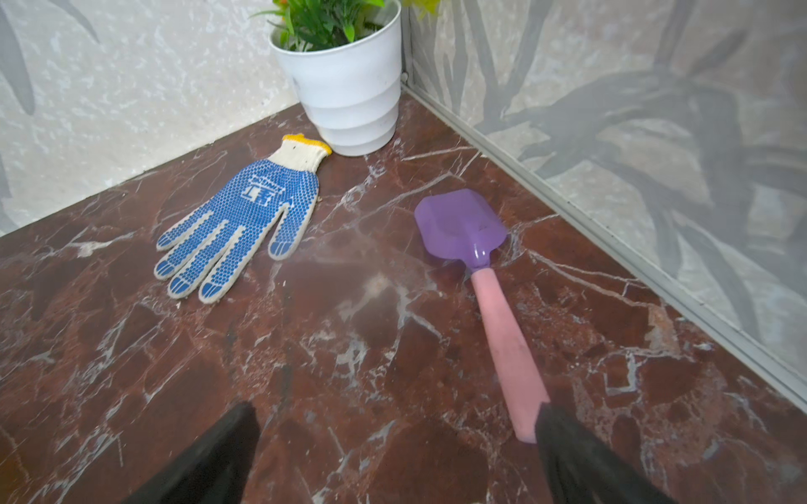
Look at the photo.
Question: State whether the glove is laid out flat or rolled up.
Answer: Laid out flat

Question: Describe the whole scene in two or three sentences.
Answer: A reddish-brown marbled surface meets two pale walls patterned with grey leaf-like shapes, and a white pot with green leaves stands in the corner. A blue and white dotted glove lies to the left, and a purple tool with a pink handle lies to the right. Dark gripper fingers show at the bottom edge.

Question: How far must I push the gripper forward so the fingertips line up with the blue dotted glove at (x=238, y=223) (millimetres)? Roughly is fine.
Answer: roughly 224 mm

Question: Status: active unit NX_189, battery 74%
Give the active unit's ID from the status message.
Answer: NX_189

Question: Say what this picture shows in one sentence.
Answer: A blue dotted work glove, a purple scoop-like tool with a pink handle and a white potted plant sit on a reddish-brown marbled surface.

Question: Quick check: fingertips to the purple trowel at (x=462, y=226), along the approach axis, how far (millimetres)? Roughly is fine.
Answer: roughly 161 mm

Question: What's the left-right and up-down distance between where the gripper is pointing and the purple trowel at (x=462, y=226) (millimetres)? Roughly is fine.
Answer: right 54 mm, up 0 mm

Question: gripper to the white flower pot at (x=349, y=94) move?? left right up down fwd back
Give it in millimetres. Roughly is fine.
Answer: left 48 mm, up 94 mm, forward 246 mm

